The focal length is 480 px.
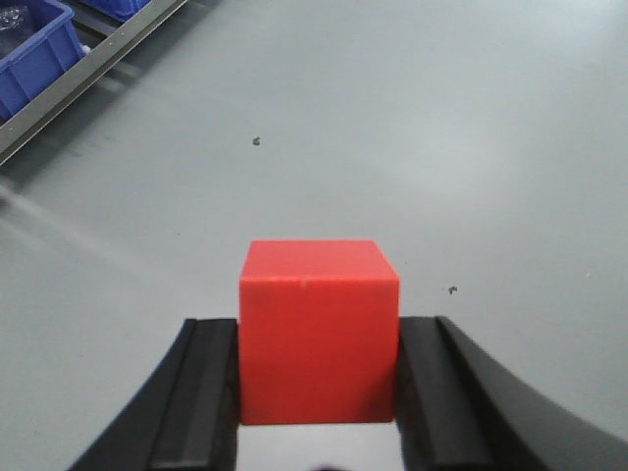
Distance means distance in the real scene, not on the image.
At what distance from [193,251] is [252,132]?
0.654m

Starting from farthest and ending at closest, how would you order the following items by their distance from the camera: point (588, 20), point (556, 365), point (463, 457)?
point (588, 20), point (556, 365), point (463, 457)

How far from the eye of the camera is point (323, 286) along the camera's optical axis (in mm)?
98

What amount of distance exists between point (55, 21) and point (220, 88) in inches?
23.19

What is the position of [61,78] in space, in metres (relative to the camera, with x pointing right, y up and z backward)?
(-0.581, 0.321, -1.139)

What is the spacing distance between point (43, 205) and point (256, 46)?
1023 mm

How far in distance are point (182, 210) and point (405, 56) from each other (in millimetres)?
1040

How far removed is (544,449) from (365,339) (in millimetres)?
44

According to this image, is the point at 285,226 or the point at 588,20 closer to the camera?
the point at 285,226

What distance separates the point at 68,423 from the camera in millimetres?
1009

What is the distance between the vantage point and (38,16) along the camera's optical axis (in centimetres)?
109.3

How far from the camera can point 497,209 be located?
1.342 m

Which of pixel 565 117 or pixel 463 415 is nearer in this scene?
pixel 463 415

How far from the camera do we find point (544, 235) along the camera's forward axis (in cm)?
128.1

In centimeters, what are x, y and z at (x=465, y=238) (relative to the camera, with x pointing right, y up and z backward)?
(41.3, -5.9, -130.0)

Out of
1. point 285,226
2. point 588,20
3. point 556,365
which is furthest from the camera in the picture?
point 588,20

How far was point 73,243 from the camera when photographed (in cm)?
105.5

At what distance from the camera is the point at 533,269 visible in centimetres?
122.9

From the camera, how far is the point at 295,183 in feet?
4.595

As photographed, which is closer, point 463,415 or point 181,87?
point 463,415

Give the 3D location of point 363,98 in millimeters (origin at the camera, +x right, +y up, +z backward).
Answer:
(177, 403, -1649)

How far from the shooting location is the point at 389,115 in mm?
1592

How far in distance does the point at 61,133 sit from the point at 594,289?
1.341 meters
